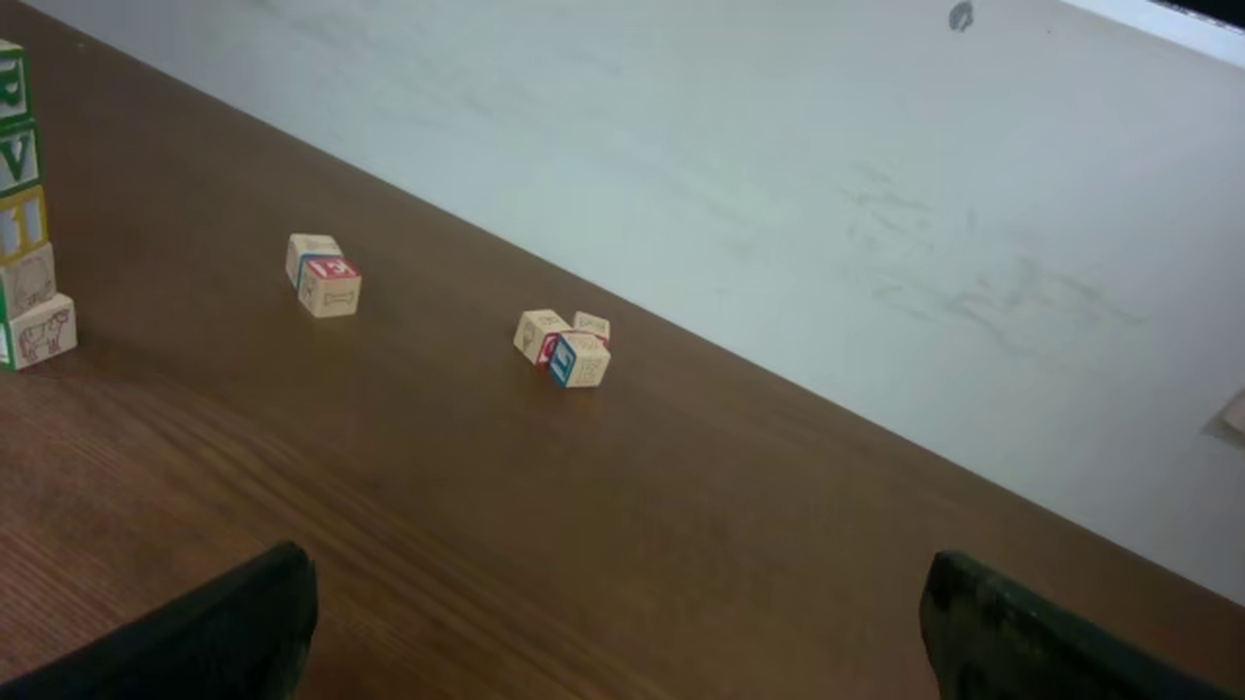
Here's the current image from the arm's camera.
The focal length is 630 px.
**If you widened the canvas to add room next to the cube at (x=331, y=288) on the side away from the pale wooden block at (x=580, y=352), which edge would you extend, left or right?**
left

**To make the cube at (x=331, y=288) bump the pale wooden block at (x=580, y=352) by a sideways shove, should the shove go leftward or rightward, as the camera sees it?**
rightward

